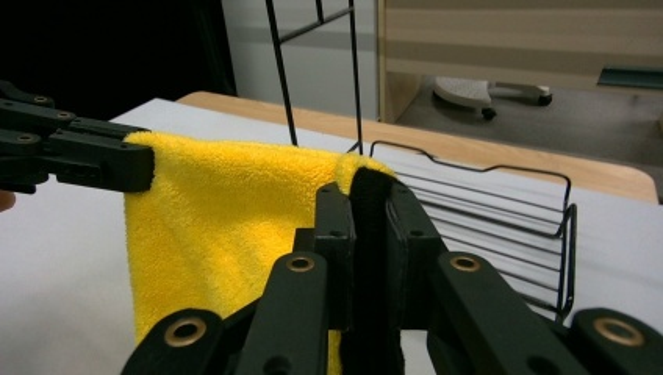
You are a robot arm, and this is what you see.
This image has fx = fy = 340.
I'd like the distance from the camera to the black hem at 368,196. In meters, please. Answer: The depth is 0.094 m.
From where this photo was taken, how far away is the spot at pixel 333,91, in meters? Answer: 1.653 m or so.
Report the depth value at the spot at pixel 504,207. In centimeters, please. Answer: 34.7 cm.
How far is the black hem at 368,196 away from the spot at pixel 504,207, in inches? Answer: The distance is about 12.0 in.
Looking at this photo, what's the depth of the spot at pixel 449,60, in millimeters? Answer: Approximately 1378 mm.
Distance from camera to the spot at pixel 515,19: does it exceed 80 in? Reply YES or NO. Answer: NO.
